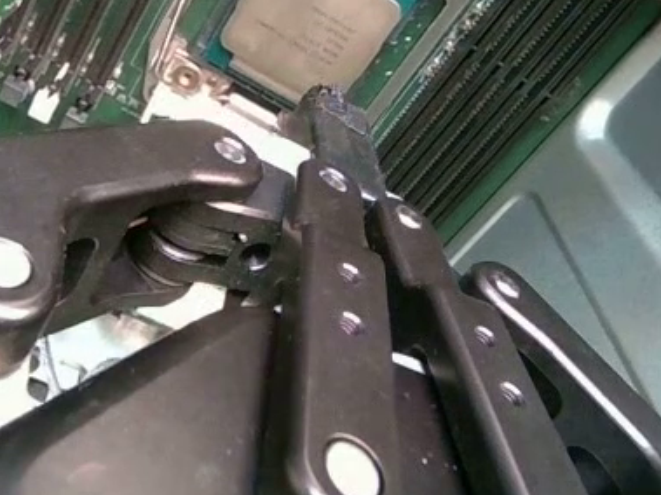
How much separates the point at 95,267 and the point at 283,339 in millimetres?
32

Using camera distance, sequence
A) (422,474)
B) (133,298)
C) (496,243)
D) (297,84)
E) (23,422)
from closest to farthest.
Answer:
1. (23,422)
2. (422,474)
3. (133,298)
4. (297,84)
5. (496,243)

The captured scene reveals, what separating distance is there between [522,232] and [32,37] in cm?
16.7

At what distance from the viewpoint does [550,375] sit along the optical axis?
11.7 cm

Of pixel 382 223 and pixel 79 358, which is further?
pixel 79 358

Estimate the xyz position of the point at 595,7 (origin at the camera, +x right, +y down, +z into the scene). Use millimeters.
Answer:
(80, -73, 209)

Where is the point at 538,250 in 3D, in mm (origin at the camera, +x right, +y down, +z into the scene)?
(64, 0, 223)

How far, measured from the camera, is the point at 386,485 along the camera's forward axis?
68 millimetres

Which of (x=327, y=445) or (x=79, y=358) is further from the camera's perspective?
(x=79, y=358)

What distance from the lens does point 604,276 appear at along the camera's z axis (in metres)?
0.193

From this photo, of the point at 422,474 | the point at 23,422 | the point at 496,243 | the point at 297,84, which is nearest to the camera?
the point at 23,422

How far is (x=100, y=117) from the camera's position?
0.218 meters

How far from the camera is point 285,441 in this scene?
6.8cm

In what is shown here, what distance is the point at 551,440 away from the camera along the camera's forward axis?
0.089 meters

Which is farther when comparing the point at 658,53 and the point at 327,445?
the point at 658,53

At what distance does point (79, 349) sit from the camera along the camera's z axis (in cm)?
29.0

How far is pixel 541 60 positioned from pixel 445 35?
0.102 ft

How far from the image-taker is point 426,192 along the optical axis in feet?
0.801

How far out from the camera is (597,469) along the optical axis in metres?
0.111

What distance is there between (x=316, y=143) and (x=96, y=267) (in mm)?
57

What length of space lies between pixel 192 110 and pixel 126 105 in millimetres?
26

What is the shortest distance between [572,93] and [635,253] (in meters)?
0.064

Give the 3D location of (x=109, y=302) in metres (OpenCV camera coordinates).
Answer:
(-0.033, 0.008, 0.103)
